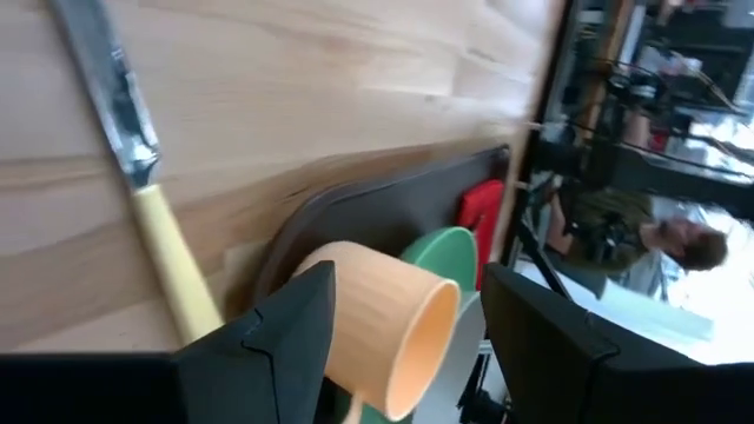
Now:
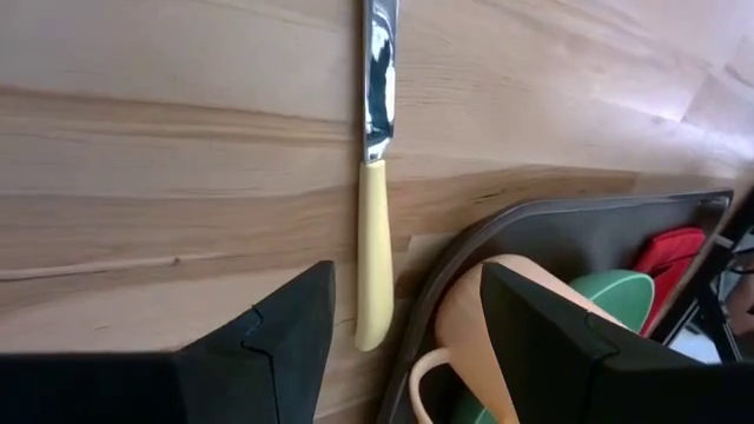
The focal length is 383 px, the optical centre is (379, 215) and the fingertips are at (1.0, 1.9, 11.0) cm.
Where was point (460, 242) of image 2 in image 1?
[273, 244]
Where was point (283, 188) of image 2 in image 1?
[36, 239]
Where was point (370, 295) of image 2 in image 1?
[191, 326]
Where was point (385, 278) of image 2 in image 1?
[203, 304]
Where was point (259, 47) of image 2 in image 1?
out of view
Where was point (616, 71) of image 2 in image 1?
[378, 62]
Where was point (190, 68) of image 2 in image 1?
out of view
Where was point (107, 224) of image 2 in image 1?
out of view
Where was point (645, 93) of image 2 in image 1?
[410, 77]
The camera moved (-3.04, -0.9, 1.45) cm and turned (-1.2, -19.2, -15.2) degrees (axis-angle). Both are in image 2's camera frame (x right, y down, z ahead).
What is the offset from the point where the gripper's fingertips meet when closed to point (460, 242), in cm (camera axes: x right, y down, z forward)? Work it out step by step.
In image 1: (273, 244)
Lens distortion: small
Without the rotation = (273, 244) rotated by (1.2, 19.2, 15.2) degrees = (400, 224)
Disparity in x = 400 - 460 = -60 px
Pixels from centre = 400 - 379 = 21 px
Depth = (focal length × move right - pixels from centre × move ahead) / disparity = (383 × (-3.04) - 21 × 1.45) / (-60) = (-1164.32 - 30.45) / (-60) = -1194.77 / (-60) = 19.9 cm
Right of the camera = (x - centre x) × depth / focal length = (460 - 379) × 19.9 / 383 = 4.2 cm
Down from the camera = (y - centre y) × depth / focal length = (242 - 215) × 19.9 / 383 = 1.4 cm
From the fingertips = (right, down, depth) - fingertips = (4.2, 1.4, 19.9) - (1.0, 1.9, 11.0) = (3.2, -0.5, 8.9) cm
Between the fingers? no
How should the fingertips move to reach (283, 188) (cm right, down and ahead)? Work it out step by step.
In image 1: (36, 239)
Lens distortion: small
Without the rotation = (36, 239) rotated by (1.2, 19.2, 15.2) degrees = (223, 169)
Disparity in x = 223 - 283 = -60 px
Pixels from centre = 223 - 379 = -156 px
Depth = (focal length × move right - pixels from centre × move ahead) / disparity = (383 × (-3.04) - (-156) × 1.45) / (-60) = (-1164.32 - (-226.2)) / (-60) = -938.12 / (-60) = 15.6 cm
Right of the camera = (x - centre x) × depth / focal length = (283 - 379) × 15.6 / 383 = -3.9 cm
Down from the camera = (y - centre y) × depth / focal length = (188 - 215) × 15.6 / 383 = -1.1 cm
From the fingertips = (right, down, depth) - fingertips = (-3.9, -1.1, 15.6) - (1.0, 1.9, 11.0) = (-4.9, -3.0, 4.6) cm
Between the fingers? no
